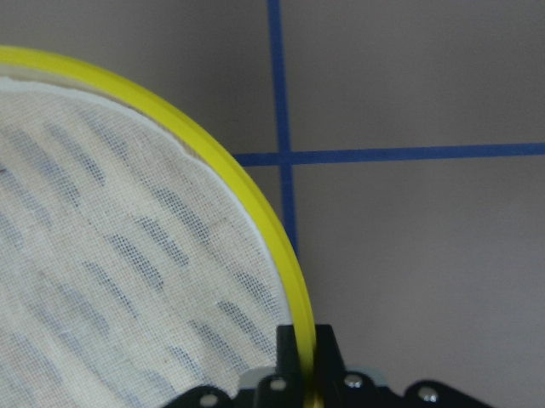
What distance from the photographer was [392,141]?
1.055 ft

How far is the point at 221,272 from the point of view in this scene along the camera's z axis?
180 millimetres

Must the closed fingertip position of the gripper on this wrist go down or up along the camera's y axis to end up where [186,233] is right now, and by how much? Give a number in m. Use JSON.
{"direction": "up", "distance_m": 0.045}

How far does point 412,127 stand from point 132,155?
0.762ft

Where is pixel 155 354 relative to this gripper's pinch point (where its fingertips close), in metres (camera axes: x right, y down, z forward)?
(-0.069, 0.013, 0.027)

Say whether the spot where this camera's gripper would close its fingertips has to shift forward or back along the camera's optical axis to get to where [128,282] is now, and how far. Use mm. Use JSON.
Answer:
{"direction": "forward", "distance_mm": 29}

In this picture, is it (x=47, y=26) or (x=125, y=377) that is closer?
(x=125, y=377)

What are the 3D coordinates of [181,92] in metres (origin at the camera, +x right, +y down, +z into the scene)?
(-0.076, -0.086, 0.311)

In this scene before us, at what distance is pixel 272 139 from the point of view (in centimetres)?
31.6

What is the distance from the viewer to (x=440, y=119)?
324mm

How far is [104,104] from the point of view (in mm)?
168

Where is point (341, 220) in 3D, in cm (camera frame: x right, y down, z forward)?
(5.1, 1.6, 31.8)

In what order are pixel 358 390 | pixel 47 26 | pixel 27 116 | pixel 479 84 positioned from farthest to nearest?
pixel 479 84
pixel 47 26
pixel 27 116
pixel 358 390

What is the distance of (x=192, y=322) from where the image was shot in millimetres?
184

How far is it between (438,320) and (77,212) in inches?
10.93

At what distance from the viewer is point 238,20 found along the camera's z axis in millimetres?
314

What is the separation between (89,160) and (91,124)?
0.017 meters

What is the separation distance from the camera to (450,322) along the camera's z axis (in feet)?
1.049

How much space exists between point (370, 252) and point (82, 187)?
0.220 metres

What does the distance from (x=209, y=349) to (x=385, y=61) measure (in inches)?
10.25

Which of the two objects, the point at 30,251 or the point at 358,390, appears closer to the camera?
the point at 358,390

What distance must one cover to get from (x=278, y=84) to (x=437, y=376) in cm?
27.0

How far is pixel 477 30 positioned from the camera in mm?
328

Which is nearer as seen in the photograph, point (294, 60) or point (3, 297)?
point (3, 297)

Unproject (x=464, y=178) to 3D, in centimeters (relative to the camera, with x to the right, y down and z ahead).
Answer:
(15.3, -1.9, 32.2)

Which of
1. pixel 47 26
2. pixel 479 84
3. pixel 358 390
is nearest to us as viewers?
pixel 358 390

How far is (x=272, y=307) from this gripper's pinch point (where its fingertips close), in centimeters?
2.3
